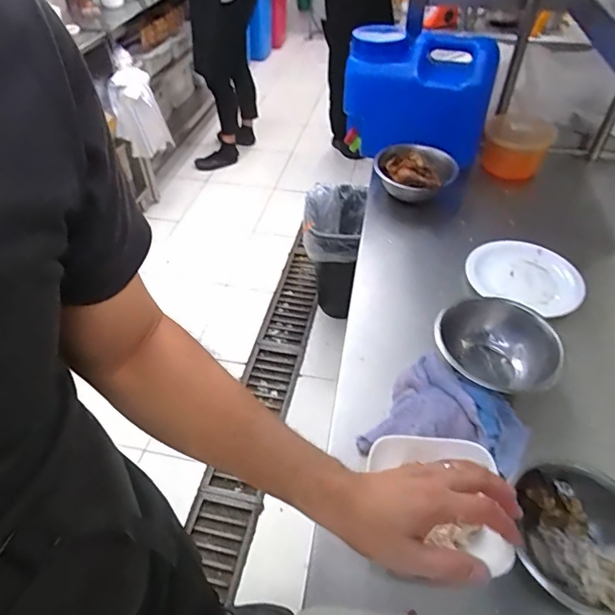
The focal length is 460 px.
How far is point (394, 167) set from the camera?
0.959m

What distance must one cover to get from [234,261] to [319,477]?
198.9cm

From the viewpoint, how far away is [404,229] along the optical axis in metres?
0.931

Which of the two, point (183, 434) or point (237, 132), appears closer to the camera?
point (183, 434)

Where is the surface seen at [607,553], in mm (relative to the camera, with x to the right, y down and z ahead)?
(308, 253, 477)

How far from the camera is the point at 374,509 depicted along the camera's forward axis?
39.1 centimetres

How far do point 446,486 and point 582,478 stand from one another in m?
0.212

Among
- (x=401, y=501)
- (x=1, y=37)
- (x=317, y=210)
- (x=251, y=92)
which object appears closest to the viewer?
(x=1, y=37)

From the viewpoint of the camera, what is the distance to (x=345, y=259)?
1559mm

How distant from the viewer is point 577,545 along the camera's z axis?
493 millimetres

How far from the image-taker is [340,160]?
8.687 feet

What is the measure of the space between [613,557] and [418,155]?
0.779 metres

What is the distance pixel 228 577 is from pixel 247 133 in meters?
2.266

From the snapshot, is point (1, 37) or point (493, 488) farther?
point (493, 488)

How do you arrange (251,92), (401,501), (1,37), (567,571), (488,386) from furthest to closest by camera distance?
(251,92), (488,386), (567,571), (401,501), (1,37)

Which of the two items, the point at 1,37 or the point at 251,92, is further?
the point at 251,92

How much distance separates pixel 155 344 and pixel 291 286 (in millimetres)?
1656

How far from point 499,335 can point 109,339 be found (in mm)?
542

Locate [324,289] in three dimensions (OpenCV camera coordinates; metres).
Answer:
(0.073, -0.076, 1.968)

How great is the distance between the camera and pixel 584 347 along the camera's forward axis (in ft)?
2.827

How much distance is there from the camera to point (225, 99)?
2443 millimetres

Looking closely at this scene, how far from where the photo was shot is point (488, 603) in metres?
0.472

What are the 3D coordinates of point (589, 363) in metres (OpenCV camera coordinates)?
(0.520, 0.103, 0.859)
